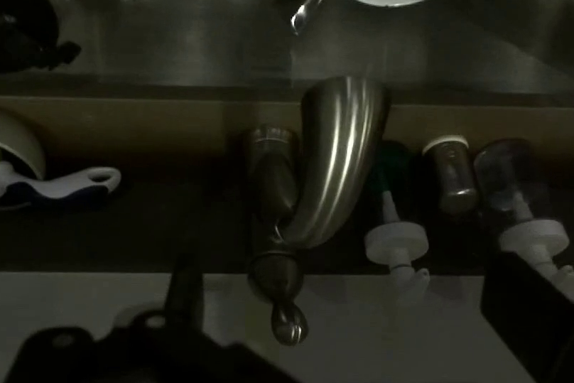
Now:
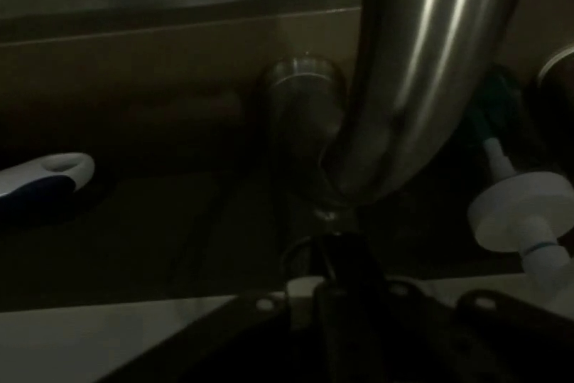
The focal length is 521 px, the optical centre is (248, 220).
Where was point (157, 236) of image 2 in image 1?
[158, 228]
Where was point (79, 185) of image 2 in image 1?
[110, 190]
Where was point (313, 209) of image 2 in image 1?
[269, 235]
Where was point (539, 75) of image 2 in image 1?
[423, 151]
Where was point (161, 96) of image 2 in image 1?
[174, 137]
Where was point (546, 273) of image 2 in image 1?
[399, 283]
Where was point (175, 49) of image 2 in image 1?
[189, 112]
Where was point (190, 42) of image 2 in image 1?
[200, 110]
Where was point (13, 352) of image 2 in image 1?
[54, 300]
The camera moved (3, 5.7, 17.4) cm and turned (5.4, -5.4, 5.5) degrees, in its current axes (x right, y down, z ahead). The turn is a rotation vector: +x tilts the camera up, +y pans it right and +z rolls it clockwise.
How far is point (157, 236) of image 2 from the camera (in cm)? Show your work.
Same point in image 1: (158, 228)
Lens distortion: small
Without the rotation = (158, 228) rotated by (-5.4, 5.4, -5.5) degrees = (211, 283)
Parallax in x = 211 − 157 = 54 px
Pixels from centre = 211 − 248 = -37 px
Depth = (focal length × move right − pixels from centre × move ahead) ÷ parallax = (521 × 3 − (-37) × 17.4) ÷ 54 = (1563 − (-643.8)) ÷ 54 = 2206.8 ÷ 54 = 40.9 cm
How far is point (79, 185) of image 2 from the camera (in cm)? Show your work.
Same point in image 1: (110, 190)
Lens distortion: small
Without the rotation = (110, 190) rotated by (-5.4, 5.4, -5.5) degrees = (162, 250)
Parallax in x = 162 − 79 = 83 px
Pixels from centre = 162 − 248 = -86 px
Depth = (focal length × move right − pixels from centre × move ahead) ÷ parallax = (521 × 3 − (-86) × 17.4) ÷ 83 = (1563 − (-1496.4)) ÷ 83 = 3059.4 ÷ 83 = 36.9 cm
